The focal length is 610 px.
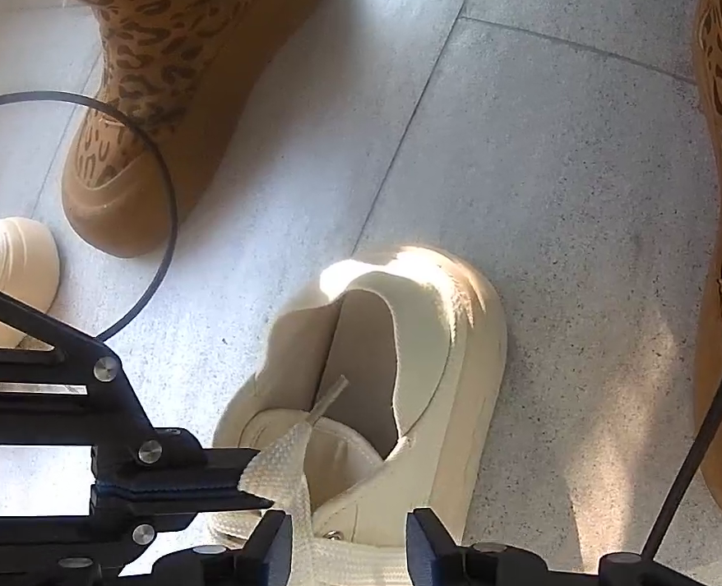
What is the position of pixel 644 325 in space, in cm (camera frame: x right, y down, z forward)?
(12.8, 1.2, 25.7)

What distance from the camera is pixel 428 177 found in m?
0.315

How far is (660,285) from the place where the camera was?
0.840 feet

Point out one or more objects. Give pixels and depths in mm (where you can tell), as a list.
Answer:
- grey tiled floor (546, 159): 289 mm
- cream shoe (381, 406)

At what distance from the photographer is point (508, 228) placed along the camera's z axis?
29.2 centimetres

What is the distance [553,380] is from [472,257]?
7.2cm

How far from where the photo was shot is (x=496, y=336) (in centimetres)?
26.2

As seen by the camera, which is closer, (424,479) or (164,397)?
(424,479)

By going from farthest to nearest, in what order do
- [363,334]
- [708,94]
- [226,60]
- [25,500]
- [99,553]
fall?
[25,500]
[226,60]
[363,334]
[708,94]
[99,553]

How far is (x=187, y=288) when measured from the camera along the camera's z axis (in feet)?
1.236

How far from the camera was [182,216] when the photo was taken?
1.243ft

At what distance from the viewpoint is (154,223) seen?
0.369m

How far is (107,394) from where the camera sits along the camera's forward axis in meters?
0.160

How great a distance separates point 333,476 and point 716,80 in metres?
0.219

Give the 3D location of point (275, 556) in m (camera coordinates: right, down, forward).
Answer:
(-0.018, 0.056, 0.122)

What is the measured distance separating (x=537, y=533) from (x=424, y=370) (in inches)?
4.30

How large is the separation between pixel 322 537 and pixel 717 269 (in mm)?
183

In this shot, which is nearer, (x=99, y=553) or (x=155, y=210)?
(x=99, y=553)
